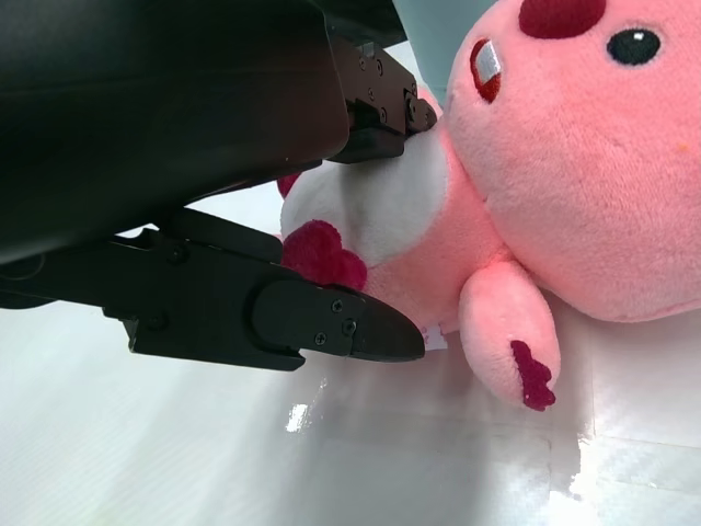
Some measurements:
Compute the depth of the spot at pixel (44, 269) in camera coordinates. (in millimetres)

Roughly 68 mm

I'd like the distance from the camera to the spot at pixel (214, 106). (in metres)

Roughly 0.065 m

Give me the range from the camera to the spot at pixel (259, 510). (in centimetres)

Roughly 16.1 cm

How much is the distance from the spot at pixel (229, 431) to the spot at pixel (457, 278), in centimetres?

Roughly 12.5 cm

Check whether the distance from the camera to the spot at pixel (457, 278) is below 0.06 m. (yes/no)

No

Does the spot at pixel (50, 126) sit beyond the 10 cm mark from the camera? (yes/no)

No

